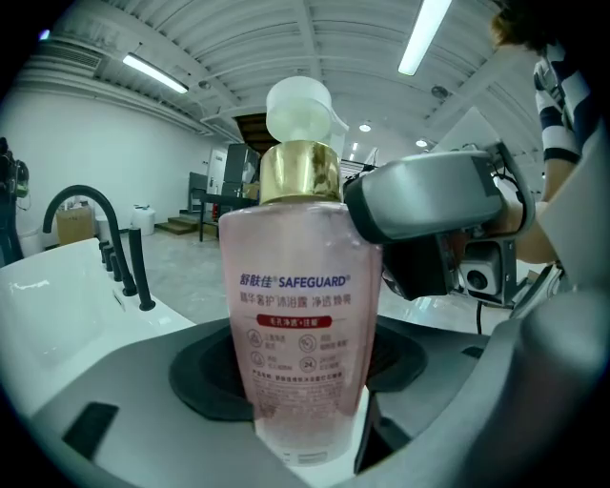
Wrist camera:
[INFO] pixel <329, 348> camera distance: 7 cm
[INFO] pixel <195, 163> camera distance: 290 cm
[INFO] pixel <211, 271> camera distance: 143 cm
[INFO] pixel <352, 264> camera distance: 7 cm
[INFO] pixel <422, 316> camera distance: 131 cm
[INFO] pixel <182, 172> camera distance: 262 cm
